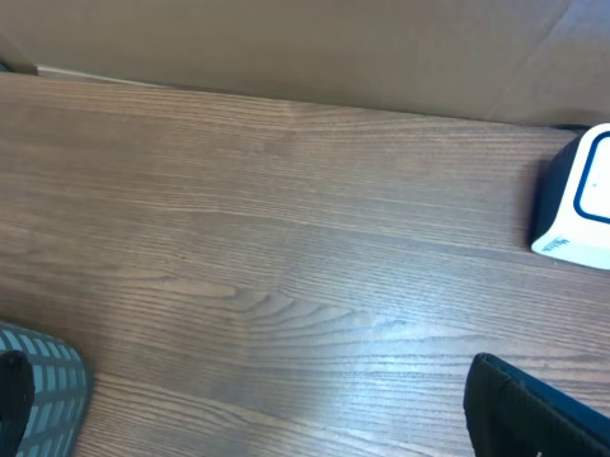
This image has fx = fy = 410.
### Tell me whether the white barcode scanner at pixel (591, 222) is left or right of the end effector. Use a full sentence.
In this image, the white barcode scanner at pixel (591, 222) sits on the gripper's right.

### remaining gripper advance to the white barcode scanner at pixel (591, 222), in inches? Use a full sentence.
Along the gripper's pointing direction, the white barcode scanner at pixel (591, 222) lies ahead of the fingertips by 11.1in.

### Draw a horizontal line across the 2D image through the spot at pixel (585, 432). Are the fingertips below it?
No.

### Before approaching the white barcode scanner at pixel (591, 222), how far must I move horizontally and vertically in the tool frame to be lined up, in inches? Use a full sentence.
The sideways and vertical offset from the gripper's axis to the white barcode scanner at pixel (591, 222) is 13.0in right and 3.6in down.

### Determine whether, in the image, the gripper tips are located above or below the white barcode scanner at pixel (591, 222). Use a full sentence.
The gripper tips appear below the white barcode scanner at pixel (591, 222) in the image.

